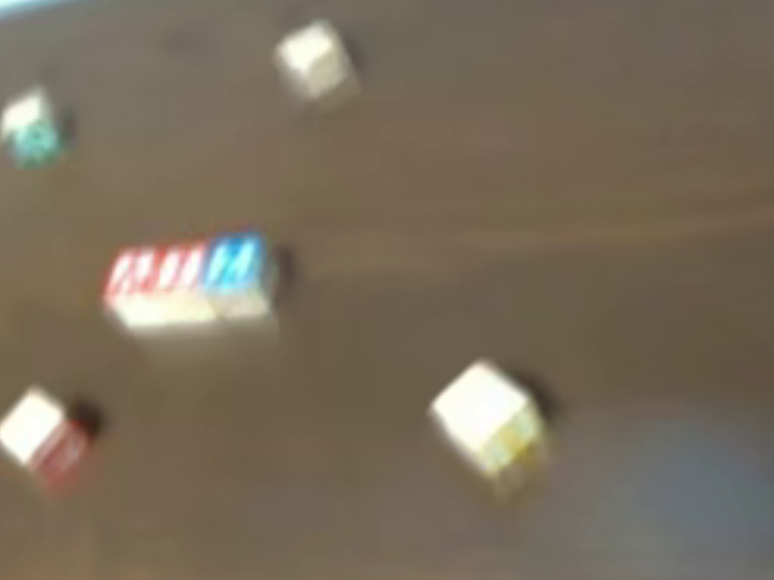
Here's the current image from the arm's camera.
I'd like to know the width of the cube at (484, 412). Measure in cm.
5.0
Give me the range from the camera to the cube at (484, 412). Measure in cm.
42.3
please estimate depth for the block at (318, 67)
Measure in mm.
625
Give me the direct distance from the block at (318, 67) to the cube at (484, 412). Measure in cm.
28.0
